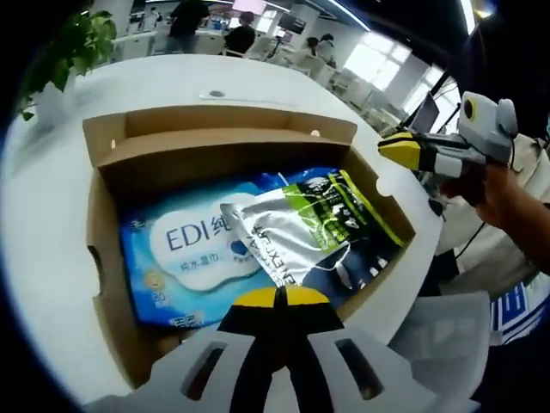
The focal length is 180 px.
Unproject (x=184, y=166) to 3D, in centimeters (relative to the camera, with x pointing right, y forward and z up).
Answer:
(-8.1, 13.4, 3.2)

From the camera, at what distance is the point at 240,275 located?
13.6 centimetres

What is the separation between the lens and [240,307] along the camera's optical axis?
7.8 cm

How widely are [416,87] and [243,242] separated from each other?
17.099ft

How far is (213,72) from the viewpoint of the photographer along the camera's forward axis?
1.527 ft

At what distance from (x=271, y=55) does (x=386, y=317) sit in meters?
4.24

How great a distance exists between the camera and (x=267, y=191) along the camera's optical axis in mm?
178

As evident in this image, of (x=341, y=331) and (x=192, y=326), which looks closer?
(x=341, y=331)

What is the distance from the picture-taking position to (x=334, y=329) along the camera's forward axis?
0.06 m

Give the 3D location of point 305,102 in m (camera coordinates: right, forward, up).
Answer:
(0.080, 0.545, 0.347)

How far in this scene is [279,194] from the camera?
170 mm

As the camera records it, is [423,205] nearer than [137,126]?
No

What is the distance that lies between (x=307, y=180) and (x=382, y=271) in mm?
123

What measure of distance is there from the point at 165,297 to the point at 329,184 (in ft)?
0.63

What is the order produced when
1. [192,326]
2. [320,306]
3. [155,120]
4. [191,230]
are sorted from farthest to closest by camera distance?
[155,120] > [191,230] > [192,326] > [320,306]

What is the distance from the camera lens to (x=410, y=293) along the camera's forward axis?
24.1 cm

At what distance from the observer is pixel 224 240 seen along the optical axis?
0.14 metres
